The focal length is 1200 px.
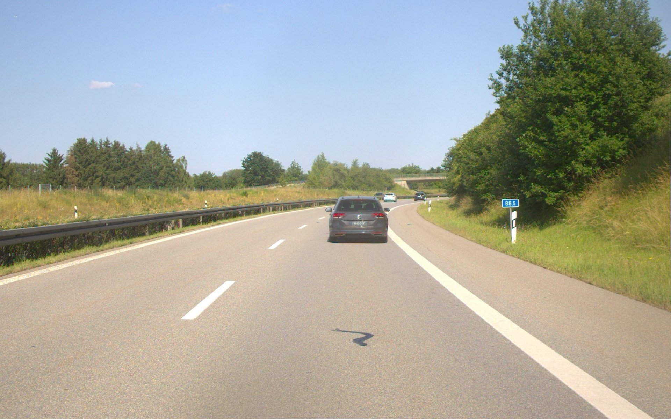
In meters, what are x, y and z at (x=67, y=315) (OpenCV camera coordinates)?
(-3.17, 1.31, 14.28)

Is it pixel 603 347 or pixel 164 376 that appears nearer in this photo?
pixel 164 376

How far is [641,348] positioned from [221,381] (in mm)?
4414

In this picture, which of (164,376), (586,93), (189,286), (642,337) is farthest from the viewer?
(586,93)

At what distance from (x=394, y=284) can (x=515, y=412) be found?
1088cm

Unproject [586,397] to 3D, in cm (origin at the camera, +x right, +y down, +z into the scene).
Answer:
(188, 141, 888)

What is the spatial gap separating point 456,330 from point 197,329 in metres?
2.83

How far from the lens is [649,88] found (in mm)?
44278

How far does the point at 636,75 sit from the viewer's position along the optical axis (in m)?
43.7

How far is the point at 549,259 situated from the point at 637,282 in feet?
23.2

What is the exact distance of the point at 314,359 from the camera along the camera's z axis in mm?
10698

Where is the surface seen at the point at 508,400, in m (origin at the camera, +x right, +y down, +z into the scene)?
(1.28, 1.42, 8.74)

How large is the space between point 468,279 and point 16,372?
1128 cm

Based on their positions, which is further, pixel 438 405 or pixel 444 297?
pixel 444 297

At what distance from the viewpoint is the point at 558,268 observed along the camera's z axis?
77.4 feet

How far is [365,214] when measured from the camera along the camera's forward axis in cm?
3409

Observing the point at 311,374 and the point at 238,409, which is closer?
the point at 238,409

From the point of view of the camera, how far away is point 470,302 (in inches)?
643

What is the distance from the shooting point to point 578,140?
4471cm

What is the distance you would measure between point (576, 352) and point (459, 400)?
9.67ft

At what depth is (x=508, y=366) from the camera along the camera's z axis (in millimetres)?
10392

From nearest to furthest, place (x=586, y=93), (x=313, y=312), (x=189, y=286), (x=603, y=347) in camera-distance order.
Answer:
(x=603, y=347) < (x=313, y=312) < (x=189, y=286) < (x=586, y=93)

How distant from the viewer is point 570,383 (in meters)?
9.50
